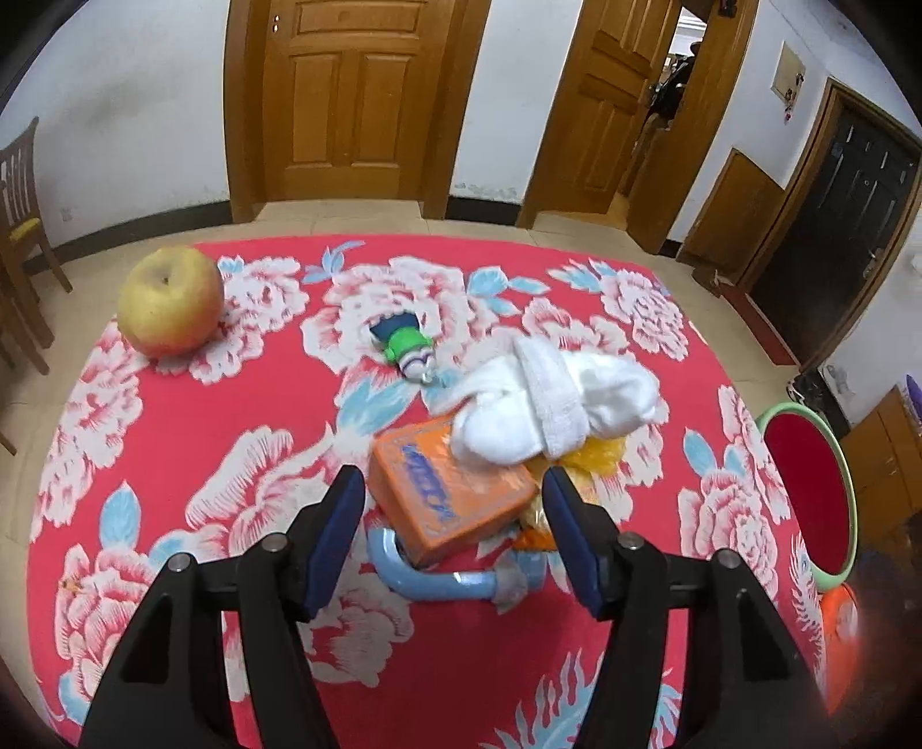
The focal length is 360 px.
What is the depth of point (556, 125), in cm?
119.0
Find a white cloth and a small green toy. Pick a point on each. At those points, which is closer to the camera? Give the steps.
White cloth: pixel (536, 398), depth ≈ 12.0 cm
Small green toy: pixel (408, 350), depth ≈ 19.2 cm
Comparison: 12.0 < 19.2
Closer: white cloth
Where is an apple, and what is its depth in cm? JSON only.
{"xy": [171, 300], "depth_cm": 14.1}
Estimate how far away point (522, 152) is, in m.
1.28
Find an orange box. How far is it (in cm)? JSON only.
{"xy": [439, 505], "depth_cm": 10.9}
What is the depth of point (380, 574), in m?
0.12
